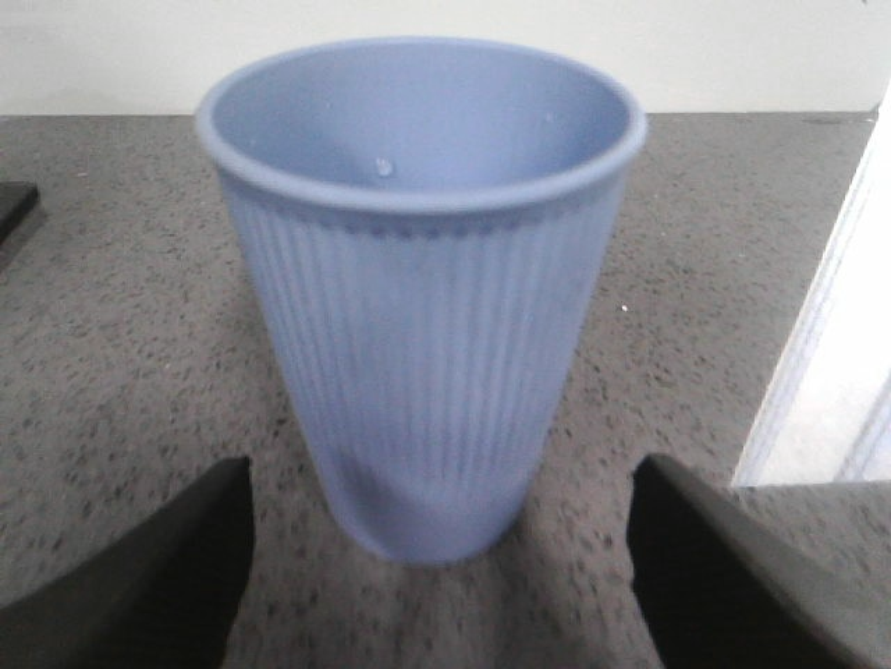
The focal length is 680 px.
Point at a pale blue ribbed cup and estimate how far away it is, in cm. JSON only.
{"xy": [453, 333], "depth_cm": 11.4}
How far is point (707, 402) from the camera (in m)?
0.22
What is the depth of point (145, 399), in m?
0.21
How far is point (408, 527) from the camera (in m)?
0.16
